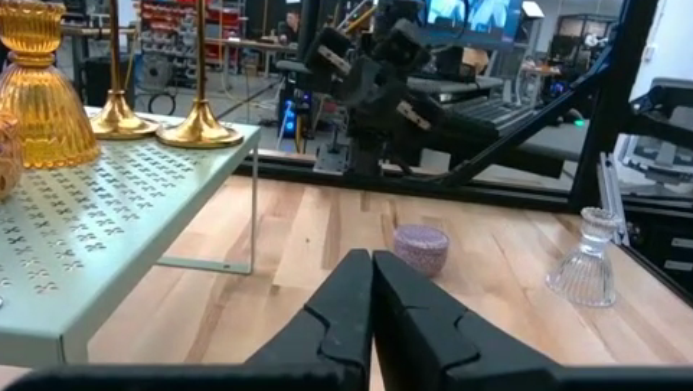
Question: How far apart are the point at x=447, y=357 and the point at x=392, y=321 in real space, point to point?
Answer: 22 millimetres

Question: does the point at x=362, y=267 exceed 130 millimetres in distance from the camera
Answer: No

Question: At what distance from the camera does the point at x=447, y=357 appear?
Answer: 61 millimetres

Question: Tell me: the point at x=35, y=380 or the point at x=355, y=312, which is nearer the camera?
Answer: The point at x=35, y=380

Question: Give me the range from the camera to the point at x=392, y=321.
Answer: 83 millimetres

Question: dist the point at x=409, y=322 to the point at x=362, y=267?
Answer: 23 millimetres

